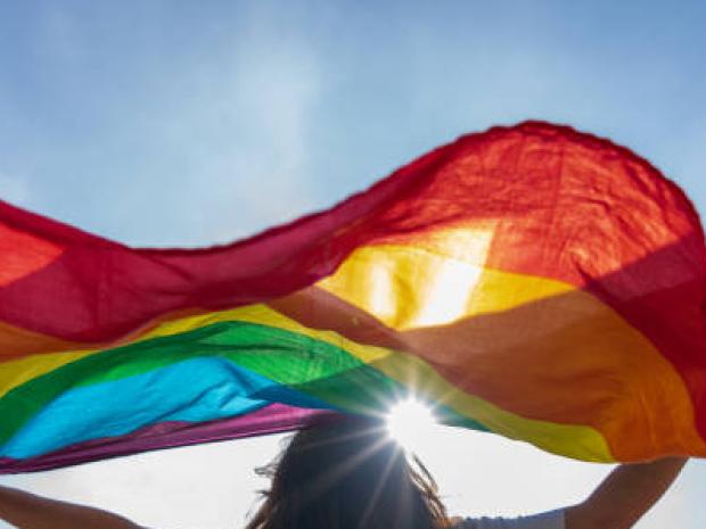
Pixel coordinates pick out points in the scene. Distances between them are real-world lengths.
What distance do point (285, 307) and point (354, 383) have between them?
16.0 inches

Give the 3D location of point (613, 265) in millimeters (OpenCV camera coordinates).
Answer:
(658, 3, 2828)

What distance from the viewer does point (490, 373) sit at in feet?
9.58

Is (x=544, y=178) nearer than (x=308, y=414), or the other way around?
(x=544, y=178)

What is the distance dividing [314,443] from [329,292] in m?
0.40

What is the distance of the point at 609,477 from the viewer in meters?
3.00

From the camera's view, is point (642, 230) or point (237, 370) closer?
point (642, 230)

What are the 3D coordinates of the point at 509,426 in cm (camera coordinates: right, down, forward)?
(43, 44, 308)

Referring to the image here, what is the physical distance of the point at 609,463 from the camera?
2963mm

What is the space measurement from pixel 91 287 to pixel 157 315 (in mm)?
176

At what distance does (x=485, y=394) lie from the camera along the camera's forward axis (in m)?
2.97

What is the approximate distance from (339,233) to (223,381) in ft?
2.88

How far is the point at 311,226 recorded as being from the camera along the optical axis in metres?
2.72

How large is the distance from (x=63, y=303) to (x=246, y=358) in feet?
2.18

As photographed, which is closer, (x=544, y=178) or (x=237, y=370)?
(x=544, y=178)

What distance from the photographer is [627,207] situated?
2.76 m

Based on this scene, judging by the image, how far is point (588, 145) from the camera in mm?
2736

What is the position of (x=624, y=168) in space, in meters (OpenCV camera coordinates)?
(0.67, -0.23, 2.74)

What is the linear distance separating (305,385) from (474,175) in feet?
2.98

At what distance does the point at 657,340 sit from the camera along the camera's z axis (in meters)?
2.82

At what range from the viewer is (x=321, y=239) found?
2739 millimetres
